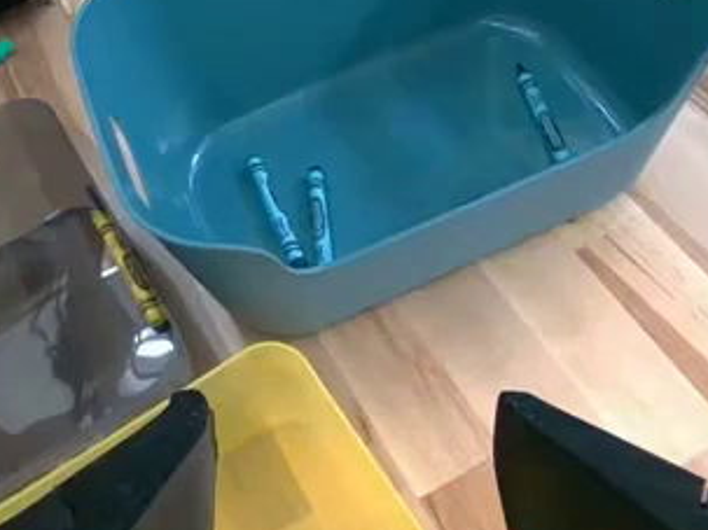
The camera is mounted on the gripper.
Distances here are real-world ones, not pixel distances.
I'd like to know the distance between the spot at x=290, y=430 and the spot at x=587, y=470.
roughly 294 millimetres
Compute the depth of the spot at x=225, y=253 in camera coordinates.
roughly 285 millimetres
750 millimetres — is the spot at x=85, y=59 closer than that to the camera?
yes
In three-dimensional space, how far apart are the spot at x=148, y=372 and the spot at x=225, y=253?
roughly 132 millimetres
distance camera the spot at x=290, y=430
roughly 363 millimetres
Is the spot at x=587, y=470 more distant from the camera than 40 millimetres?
yes
